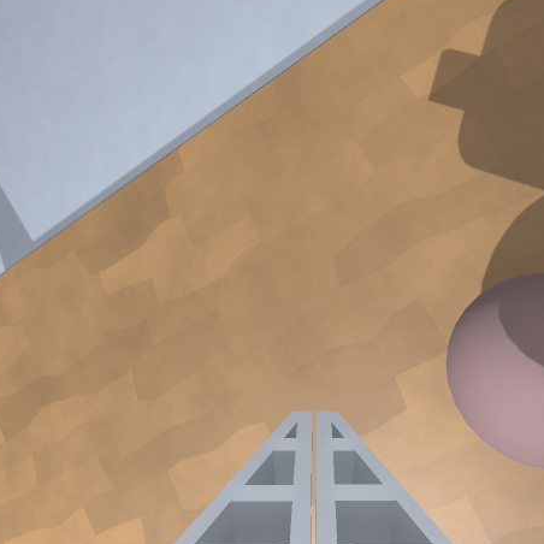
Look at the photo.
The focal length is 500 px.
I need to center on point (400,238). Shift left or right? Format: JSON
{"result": "right"}
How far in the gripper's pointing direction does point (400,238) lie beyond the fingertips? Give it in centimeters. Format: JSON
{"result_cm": 11.9}
